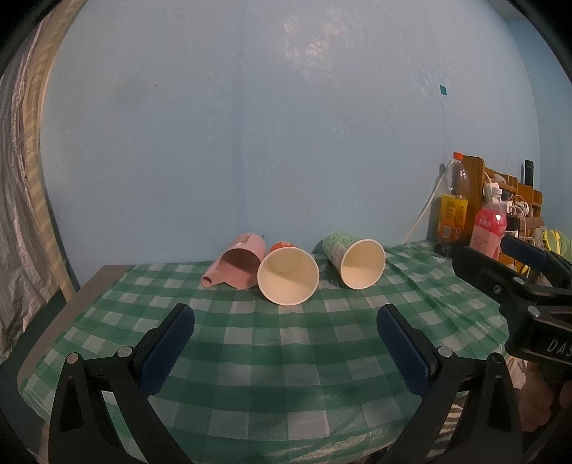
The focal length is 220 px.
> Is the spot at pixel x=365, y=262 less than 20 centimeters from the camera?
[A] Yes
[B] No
B
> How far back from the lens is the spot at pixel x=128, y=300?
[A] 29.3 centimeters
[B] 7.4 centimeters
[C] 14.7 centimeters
A
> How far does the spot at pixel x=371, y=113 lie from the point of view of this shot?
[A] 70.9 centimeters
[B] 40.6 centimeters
B
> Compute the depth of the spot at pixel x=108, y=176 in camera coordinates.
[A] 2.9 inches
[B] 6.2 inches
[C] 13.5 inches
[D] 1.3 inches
C
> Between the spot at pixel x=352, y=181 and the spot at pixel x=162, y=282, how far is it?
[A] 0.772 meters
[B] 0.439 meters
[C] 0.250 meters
B
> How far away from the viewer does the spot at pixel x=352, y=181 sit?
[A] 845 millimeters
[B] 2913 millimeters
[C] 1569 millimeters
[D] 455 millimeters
D
